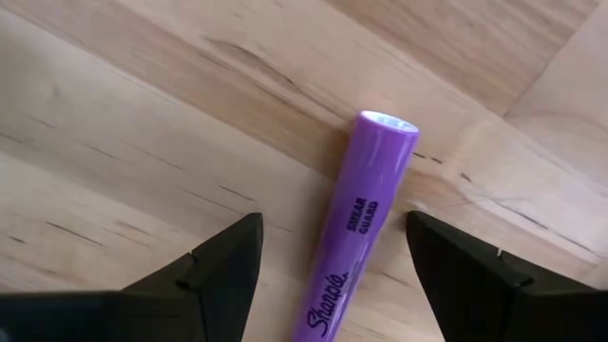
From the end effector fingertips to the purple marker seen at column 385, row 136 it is 4 cm.
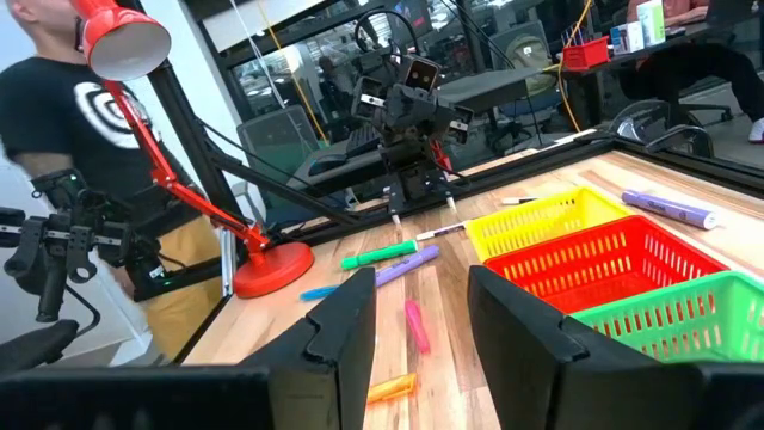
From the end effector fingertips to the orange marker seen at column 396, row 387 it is 26 cm.
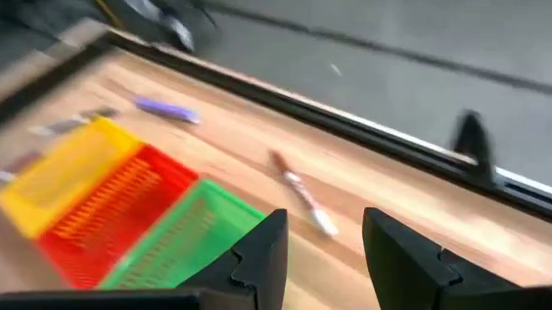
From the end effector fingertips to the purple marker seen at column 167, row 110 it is 44 cm.
